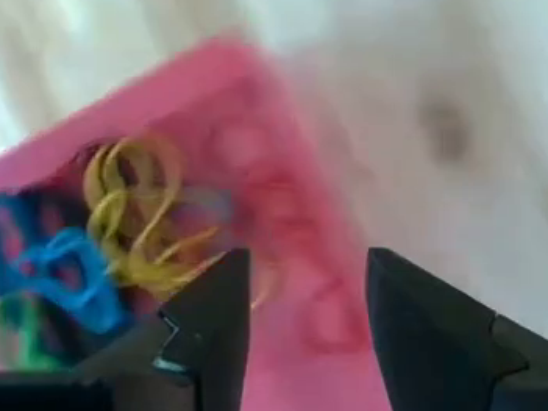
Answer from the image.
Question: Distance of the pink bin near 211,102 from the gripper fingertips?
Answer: 7.4 in

